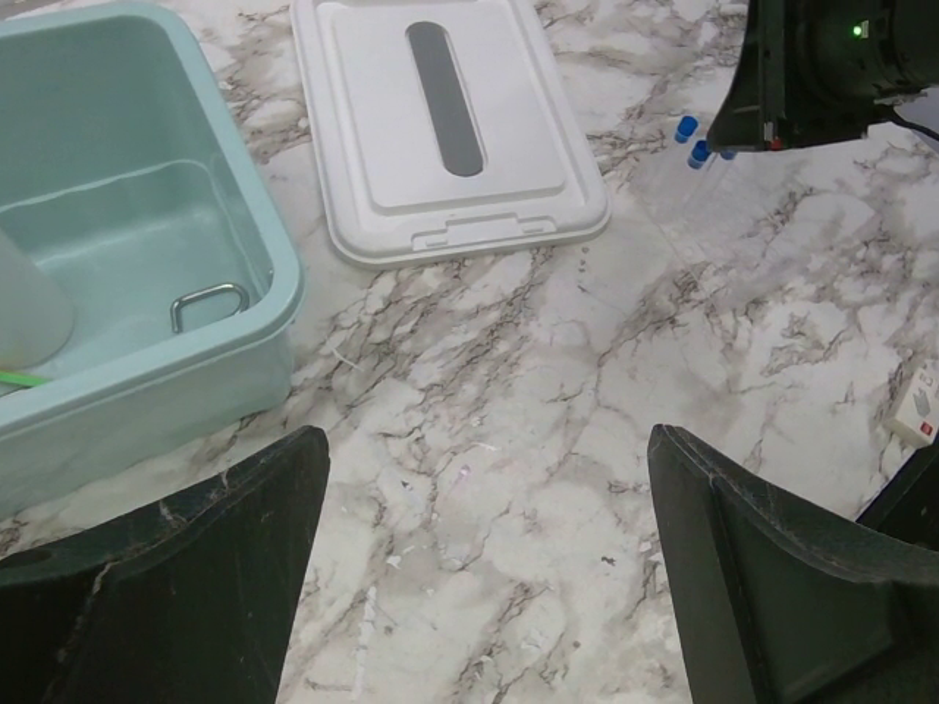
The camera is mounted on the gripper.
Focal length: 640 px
Input: Which direction in the camera image, left or right, would you advise sending the gripper so it ends up farther from the blue cap at column 687, row 128?
Output: Left
Input: In a right-to-left scan of the image, is the blue cap at column 687, row 128 met after or before the midpoint?
Output: Before
